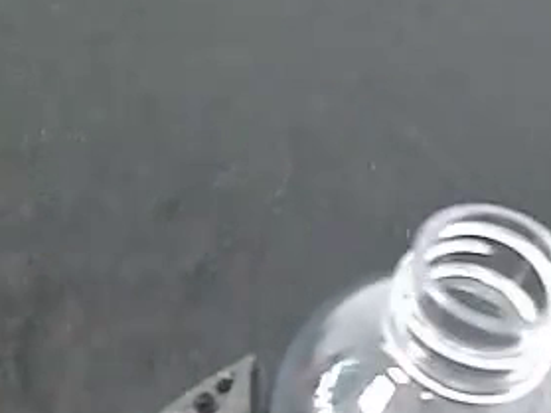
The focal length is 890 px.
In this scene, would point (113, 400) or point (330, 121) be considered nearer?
point (113, 400)

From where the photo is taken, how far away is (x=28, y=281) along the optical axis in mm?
227

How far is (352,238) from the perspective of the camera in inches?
9.53

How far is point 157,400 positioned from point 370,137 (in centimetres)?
10.4

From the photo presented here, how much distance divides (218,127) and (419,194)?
6.1 cm

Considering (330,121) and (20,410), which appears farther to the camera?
(330,121)

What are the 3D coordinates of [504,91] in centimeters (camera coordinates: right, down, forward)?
(7.3, -3.7, 28.4)

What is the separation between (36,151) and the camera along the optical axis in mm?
255

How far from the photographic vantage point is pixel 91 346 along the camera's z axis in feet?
0.71

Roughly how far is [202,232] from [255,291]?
0.02 m

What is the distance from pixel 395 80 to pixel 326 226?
6.5 centimetres

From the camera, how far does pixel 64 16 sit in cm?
29.1

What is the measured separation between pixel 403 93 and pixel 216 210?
7.5 centimetres

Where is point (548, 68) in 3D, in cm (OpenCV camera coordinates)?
(9.0, -4.6, 29.3)

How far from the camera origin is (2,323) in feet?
0.72

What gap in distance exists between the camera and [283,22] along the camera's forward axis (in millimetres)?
298

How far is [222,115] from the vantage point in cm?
26.8

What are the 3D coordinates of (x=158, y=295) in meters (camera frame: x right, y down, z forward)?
(-0.029, 0.022, 0.227)

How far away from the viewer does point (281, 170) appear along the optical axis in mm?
256

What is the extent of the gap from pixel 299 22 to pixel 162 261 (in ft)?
0.34
